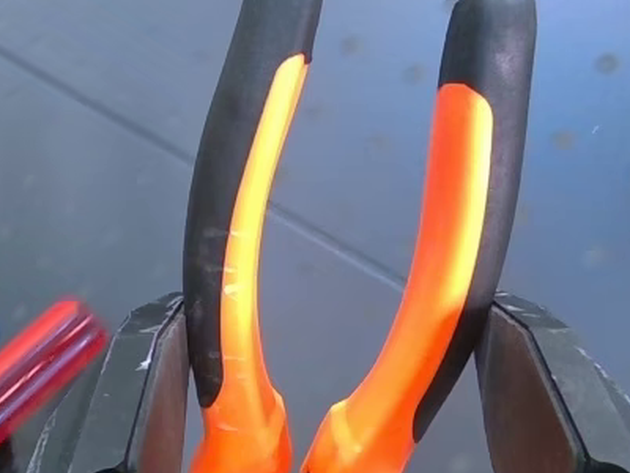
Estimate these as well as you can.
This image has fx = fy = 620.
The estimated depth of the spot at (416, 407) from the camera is 0.118 meters.
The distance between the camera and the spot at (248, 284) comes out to 0.116 meters.
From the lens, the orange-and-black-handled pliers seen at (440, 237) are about 0.115 meters away.
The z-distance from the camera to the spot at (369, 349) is 0.205 meters.
